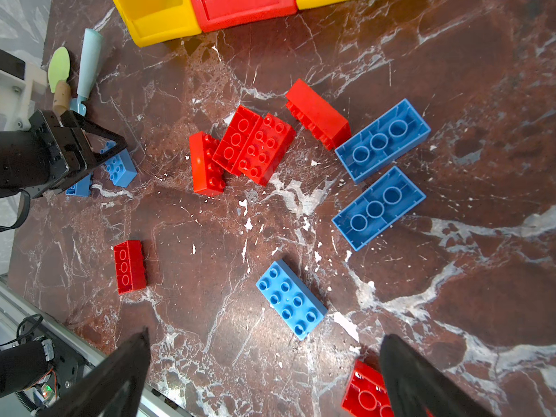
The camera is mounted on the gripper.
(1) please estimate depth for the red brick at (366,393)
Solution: ~19.0 centimeters
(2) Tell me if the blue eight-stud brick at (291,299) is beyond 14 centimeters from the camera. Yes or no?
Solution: yes
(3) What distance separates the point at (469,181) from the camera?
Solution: ~19.4 centimeters
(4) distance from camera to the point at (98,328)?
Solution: ~34.7 centimeters
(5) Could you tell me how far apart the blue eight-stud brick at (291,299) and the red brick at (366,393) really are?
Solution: ~8.6 centimeters
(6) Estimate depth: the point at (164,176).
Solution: ~31.9 centimeters
